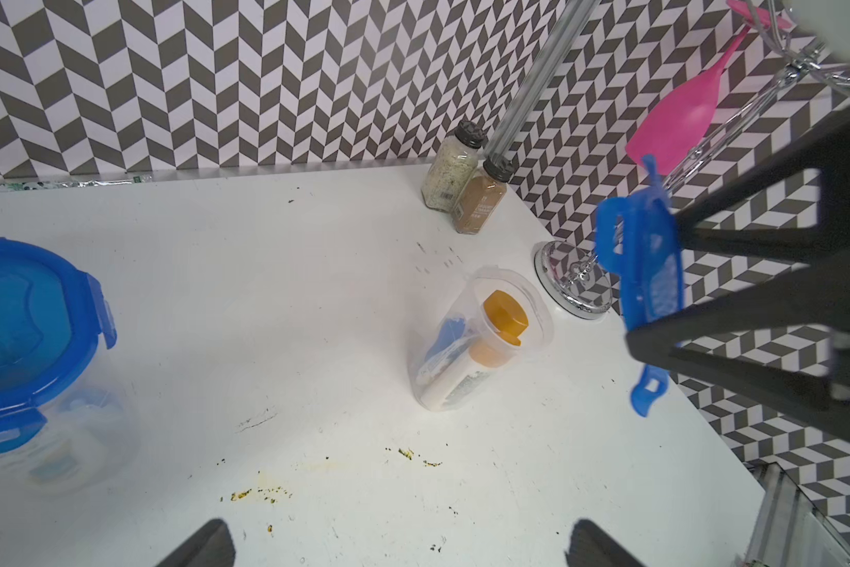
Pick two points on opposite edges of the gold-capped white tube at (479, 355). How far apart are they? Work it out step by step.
Physical size ≈ 12.6 cm
Edge pixels: (443, 408), (516, 301)
Size in the image = √((516 - 443)² + (408 - 301)²) = 130 px
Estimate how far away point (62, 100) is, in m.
0.321
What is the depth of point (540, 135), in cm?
71.9
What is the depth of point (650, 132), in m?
0.529
